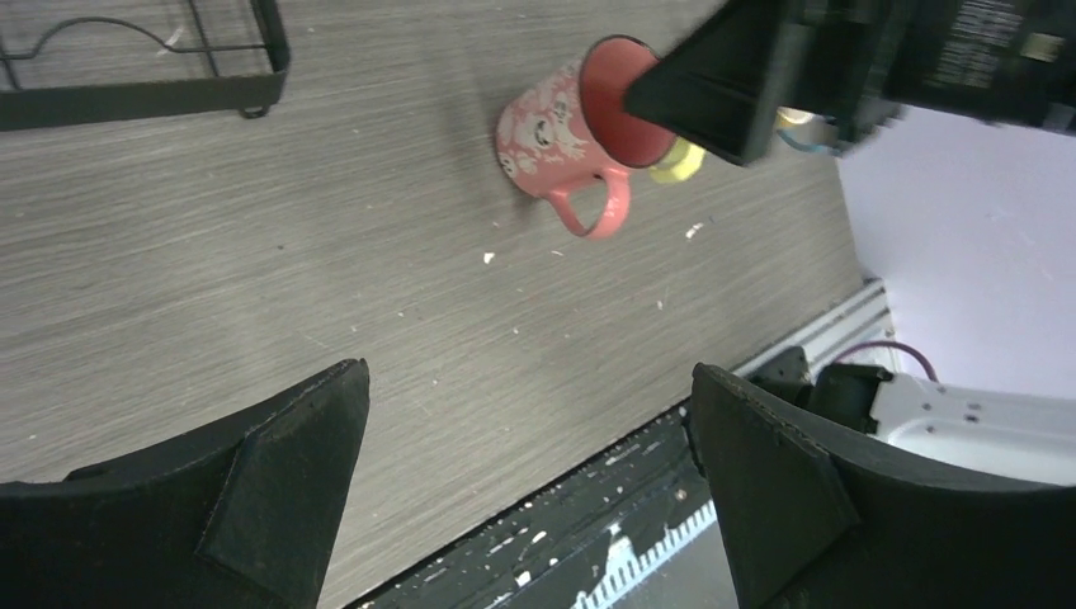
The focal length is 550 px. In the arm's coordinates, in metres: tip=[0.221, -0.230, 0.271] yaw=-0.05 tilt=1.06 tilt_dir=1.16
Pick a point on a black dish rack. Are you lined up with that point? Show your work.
Black dish rack: pixel (38, 107)
Where the gripper would land if lowered straight down: (332, 360)
Gap right in the picture ~ -0.144 m
Gap up in the picture ~ 0.118 m
Picture right, in the arm's axes = (cos(yaw), sin(yaw)) = (cos(-0.05), sin(-0.05)) = (0.999, -0.050)
Picture up, in the arm's axes = (-sin(yaw), cos(yaw)) = (0.050, 0.999)
Move = gap right * picture right + gap up * picture up = -0.144 * (0.999, -0.050) + 0.118 * (0.050, 0.999) = (-0.138, 0.125) m
New position = tip + move = (0.221, -0.230) + (-0.138, 0.125) = (0.083, -0.105) m
Distance to move = sqrt((-0.138)**2 + 0.125**2) = 0.186 m
Lined up (within 0.02 m)? 0.186 >= 0.02, so no
